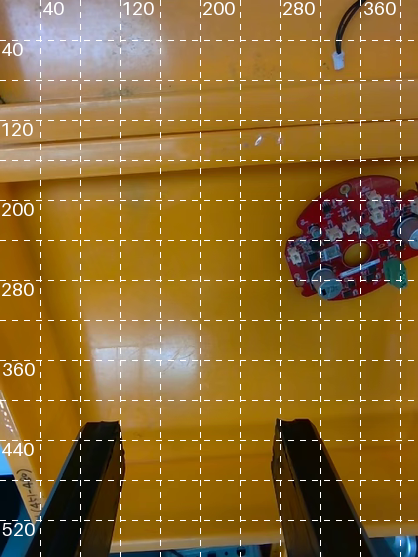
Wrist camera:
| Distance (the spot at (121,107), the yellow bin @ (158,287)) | 13.2 cm |
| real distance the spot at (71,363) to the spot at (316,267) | 20.2 cm |
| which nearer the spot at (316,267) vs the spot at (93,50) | the spot at (93,50) |
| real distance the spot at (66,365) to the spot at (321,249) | 21.4 cm |
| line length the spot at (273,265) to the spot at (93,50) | 17.0 cm |
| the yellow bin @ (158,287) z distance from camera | 24.6 cm |
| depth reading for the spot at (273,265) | 24.0 cm |
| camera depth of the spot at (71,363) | 27.4 cm |
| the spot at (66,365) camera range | 27.4 cm |
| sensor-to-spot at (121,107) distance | 14.1 cm |
